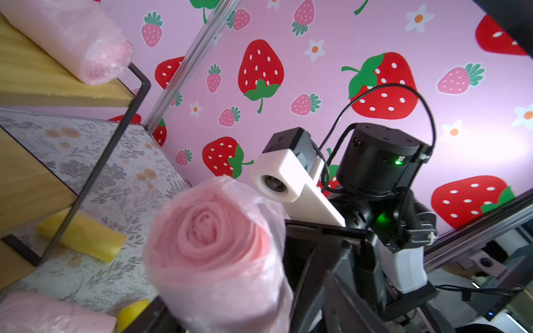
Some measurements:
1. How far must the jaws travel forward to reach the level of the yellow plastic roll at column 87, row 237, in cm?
20.4 centimetres.
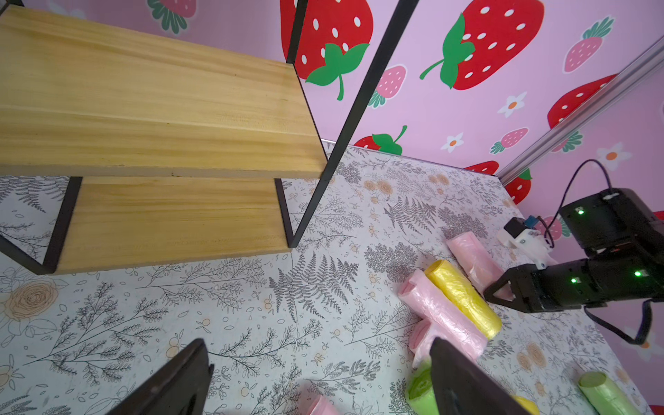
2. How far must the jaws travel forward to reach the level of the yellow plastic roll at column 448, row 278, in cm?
24.7 centimetres.
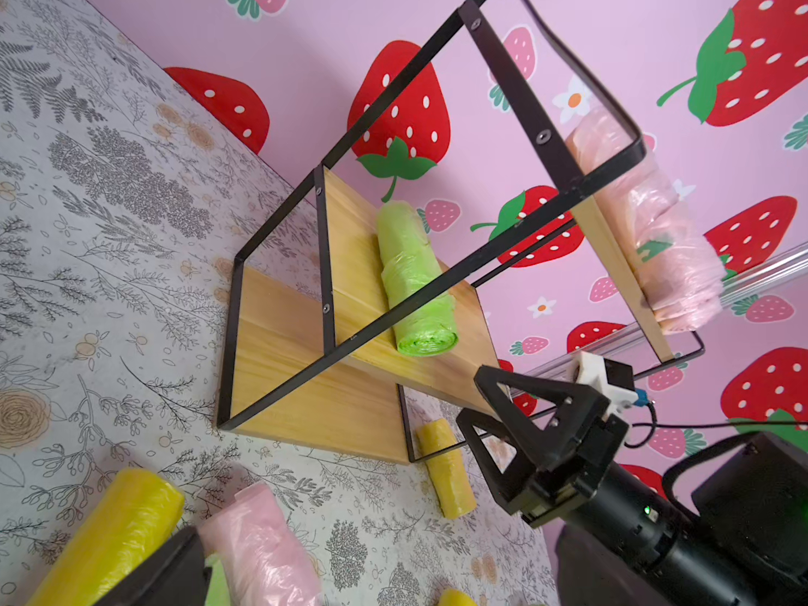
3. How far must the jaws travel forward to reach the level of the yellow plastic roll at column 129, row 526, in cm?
9.5 centimetres.
